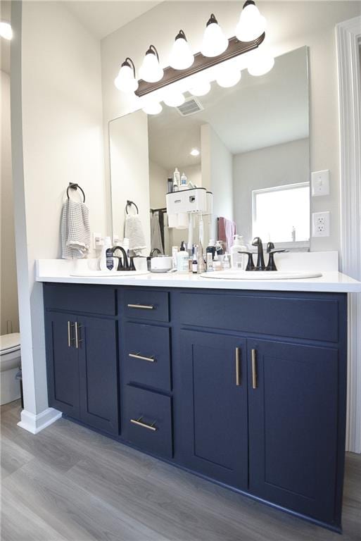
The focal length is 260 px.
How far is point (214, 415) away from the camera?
1.00 meters

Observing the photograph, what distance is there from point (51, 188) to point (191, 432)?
1564 millimetres

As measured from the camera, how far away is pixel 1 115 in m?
2.32

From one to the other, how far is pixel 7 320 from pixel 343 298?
8.56ft

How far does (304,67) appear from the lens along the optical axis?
4.32 ft

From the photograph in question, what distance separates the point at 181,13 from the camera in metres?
1.62

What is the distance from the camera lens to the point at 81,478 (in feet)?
3.84

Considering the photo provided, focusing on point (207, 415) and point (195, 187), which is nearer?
point (207, 415)

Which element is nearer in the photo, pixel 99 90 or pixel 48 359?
pixel 48 359

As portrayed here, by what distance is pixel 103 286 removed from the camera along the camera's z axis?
129 cm

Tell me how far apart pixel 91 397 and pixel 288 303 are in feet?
3.70

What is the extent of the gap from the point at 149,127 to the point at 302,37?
39.0 inches

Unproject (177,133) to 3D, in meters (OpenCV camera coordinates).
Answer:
(-0.02, -0.90, 1.71)

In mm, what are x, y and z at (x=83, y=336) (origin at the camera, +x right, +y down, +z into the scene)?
(-518, 351, 1392)

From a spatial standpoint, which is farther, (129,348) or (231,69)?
(231,69)

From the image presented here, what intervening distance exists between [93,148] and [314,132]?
1.49 metres

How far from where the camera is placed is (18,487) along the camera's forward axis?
1.14 metres

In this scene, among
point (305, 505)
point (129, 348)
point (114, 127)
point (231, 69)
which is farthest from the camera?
point (114, 127)

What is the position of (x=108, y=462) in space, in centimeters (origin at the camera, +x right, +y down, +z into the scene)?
(-35, 93, 126)

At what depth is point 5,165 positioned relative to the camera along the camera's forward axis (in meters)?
2.36

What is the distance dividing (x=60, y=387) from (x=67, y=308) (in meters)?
0.49

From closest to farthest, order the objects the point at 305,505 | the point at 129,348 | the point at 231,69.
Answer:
the point at 305,505, the point at 129,348, the point at 231,69

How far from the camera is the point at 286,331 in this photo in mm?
857
